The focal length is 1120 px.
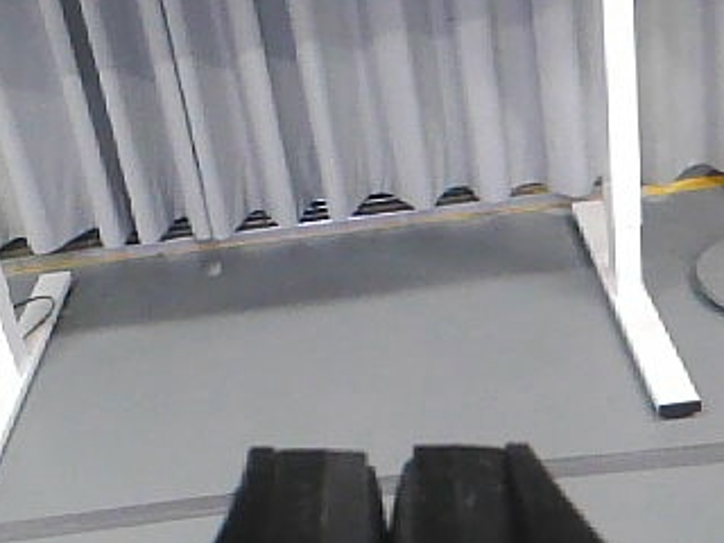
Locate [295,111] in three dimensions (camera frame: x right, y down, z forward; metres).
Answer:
(-0.129, -0.311, 2.175)

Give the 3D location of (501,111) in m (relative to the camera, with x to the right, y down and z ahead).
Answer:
(0.273, -0.312, 2.174)

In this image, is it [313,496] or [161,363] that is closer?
[313,496]

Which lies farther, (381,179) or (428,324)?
(381,179)

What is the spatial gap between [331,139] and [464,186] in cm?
30.6

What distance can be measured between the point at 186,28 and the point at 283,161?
0.317 meters

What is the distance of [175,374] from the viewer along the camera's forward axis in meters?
1.891

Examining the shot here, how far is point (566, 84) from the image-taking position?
2.123 metres

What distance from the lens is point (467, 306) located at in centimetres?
194.6

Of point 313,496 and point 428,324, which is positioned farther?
point 428,324

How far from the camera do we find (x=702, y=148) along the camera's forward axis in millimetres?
2229

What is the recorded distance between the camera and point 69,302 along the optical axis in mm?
2163

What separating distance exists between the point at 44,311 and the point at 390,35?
0.823 meters

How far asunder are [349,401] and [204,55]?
75.4cm

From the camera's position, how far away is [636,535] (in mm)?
1413

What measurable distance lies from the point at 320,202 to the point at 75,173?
0.488 meters

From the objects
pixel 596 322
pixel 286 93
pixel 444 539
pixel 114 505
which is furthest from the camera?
pixel 286 93

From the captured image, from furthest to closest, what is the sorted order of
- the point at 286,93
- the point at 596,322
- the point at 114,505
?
the point at 286,93 > the point at 596,322 > the point at 114,505

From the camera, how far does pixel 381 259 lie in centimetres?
214.0

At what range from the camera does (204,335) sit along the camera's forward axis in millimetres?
1985

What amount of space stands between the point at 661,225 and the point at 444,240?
412 millimetres

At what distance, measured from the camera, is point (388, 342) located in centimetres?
188.1

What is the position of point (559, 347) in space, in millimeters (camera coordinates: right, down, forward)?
(319, 122, 1799)
